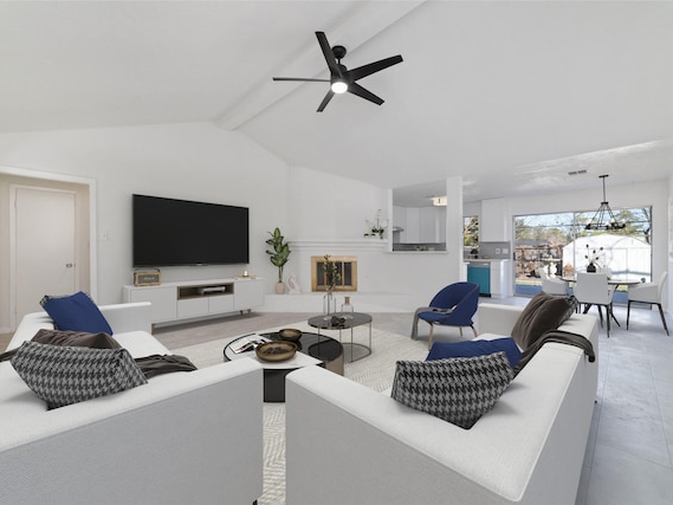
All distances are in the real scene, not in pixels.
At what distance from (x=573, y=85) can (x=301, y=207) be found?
4244 mm

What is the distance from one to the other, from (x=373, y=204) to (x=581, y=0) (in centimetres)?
432

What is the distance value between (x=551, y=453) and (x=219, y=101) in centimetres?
459

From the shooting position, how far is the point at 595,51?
2.46 m

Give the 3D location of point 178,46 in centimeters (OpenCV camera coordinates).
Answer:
(-134, -174, 267)

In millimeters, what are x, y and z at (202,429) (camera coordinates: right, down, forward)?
(-486, 646, 1149)

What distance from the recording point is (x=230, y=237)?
5.09 metres

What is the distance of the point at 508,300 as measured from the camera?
688 cm

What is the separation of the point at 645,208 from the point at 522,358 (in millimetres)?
6788

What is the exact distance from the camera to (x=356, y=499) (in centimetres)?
92

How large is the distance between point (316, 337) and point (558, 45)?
324 centimetres

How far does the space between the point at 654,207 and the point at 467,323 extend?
5170mm

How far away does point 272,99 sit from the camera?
3985 mm

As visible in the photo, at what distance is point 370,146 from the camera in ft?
15.6

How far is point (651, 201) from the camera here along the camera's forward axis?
565cm

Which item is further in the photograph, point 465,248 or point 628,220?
point 465,248

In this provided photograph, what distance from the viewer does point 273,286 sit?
5.76m

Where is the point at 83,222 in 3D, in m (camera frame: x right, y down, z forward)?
(-3.72, -0.44, 4.68)

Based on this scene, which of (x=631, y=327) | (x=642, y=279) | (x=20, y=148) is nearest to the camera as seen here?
(x=20, y=148)

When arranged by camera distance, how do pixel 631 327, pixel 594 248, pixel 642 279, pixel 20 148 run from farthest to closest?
1. pixel 594 248
2. pixel 642 279
3. pixel 631 327
4. pixel 20 148

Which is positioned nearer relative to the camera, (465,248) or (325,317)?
(325,317)

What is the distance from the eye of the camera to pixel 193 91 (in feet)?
11.9

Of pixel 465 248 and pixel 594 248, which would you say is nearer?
pixel 594 248
